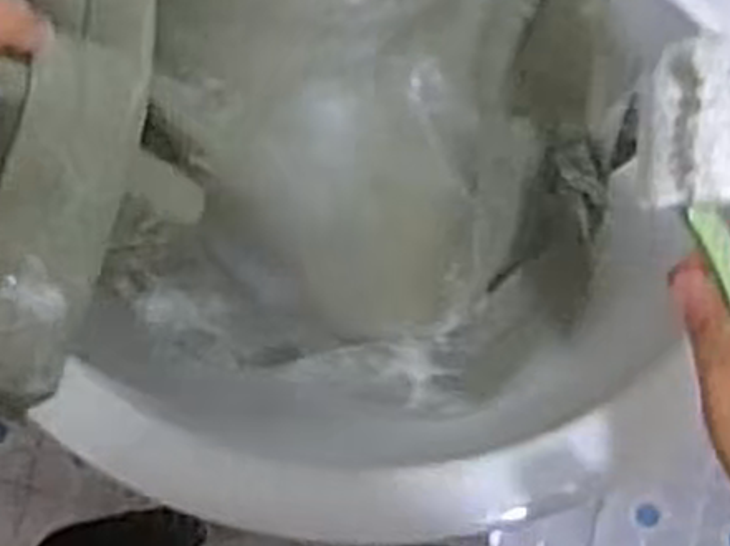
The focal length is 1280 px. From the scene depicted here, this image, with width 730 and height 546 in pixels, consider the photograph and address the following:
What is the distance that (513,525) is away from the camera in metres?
0.657

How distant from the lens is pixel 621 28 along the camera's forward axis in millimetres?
681

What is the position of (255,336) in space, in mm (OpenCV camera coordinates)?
(-57, 33, 666)

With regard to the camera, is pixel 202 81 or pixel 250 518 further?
pixel 250 518

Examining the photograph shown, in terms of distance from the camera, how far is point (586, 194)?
2.254 feet

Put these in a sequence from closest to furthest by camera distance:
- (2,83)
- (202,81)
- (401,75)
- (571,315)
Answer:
(2,83) → (202,81) → (401,75) → (571,315)

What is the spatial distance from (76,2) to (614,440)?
348 millimetres

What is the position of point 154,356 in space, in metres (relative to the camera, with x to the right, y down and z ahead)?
(-0.107, 0.043, 0.649)

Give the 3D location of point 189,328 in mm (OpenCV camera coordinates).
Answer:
(-90, 29, 654)

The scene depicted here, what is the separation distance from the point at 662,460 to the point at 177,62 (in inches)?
12.11

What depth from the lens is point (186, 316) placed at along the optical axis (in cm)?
65.3

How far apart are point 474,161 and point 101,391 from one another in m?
0.225

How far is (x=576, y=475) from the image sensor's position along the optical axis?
65.4 centimetres

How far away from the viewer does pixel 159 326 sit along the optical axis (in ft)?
2.126

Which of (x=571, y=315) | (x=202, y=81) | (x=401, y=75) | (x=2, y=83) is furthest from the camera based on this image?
(x=571, y=315)

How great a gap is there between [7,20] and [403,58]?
0.721ft

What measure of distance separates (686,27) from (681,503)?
0.786ft

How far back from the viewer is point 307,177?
603mm

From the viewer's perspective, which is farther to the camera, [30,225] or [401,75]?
[401,75]

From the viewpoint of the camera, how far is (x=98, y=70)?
0.494m

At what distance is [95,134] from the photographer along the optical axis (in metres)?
0.502

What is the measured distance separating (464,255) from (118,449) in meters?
0.206

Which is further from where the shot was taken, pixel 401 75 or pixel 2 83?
pixel 401 75
